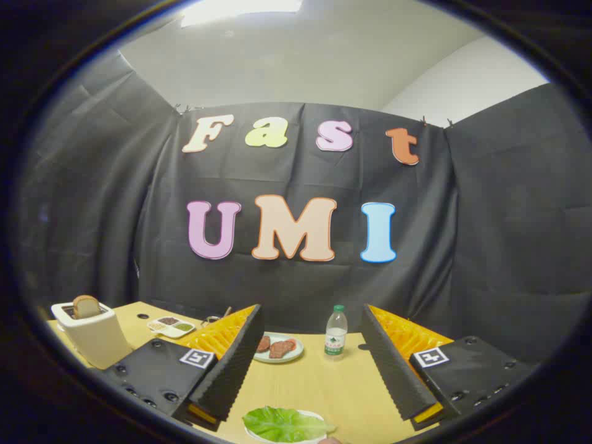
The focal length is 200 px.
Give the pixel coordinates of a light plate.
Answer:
(264, 358)

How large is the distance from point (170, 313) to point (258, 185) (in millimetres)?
831

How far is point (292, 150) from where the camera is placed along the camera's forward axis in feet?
3.267

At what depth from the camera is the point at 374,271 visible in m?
0.867

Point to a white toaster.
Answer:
[94,336]

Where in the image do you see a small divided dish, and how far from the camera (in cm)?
[170,326], 55.4 cm

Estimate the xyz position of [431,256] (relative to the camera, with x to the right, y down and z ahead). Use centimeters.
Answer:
(68.2, 19.9, 84.2)

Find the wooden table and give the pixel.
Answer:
[319,382]

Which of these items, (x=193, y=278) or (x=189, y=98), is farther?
(x=189, y=98)

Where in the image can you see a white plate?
[311,414]

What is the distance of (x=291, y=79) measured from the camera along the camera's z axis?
1.758m

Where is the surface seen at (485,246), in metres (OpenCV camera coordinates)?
(0.873, 0.120, 0.623)

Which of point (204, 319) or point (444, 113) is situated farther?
point (444, 113)

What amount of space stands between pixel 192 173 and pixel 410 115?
202.2 centimetres

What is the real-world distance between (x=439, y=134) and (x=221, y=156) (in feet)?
4.424

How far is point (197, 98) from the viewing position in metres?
1.850

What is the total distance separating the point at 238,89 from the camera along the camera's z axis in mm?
1835

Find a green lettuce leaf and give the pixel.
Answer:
(286, 424)

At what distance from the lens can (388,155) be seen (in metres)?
0.958

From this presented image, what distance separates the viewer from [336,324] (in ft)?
1.677

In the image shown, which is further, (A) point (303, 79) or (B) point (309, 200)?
(A) point (303, 79)

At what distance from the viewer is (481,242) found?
656 millimetres

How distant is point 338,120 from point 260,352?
4.315ft
